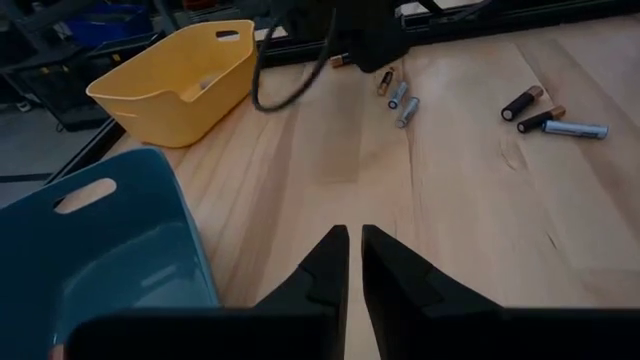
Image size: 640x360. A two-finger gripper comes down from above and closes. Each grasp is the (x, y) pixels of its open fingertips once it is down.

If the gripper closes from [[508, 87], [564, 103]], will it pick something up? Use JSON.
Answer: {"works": true}

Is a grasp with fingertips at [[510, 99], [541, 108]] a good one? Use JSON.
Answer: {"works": true}

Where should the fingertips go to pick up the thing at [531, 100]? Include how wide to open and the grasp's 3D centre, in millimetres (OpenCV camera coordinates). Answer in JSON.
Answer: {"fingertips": [[507, 99], [543, 110]], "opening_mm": 34, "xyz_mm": [196, -76, 311]}

